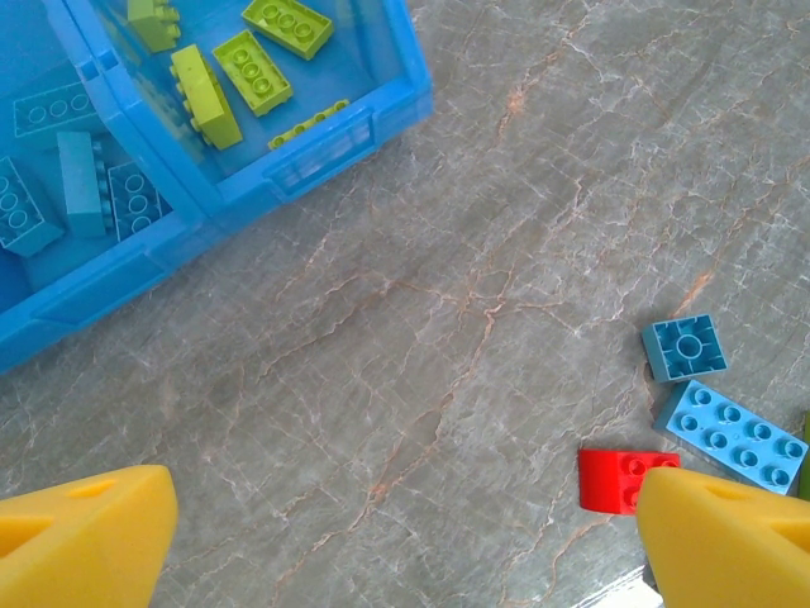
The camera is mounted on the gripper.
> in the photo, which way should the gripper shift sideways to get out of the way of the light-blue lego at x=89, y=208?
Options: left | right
right
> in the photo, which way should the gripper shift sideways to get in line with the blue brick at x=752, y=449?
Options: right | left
right
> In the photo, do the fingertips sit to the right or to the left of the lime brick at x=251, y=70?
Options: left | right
right
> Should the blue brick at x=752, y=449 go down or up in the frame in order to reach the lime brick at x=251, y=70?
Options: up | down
up
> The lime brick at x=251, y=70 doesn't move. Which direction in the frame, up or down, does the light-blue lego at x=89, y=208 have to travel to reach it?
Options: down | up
up
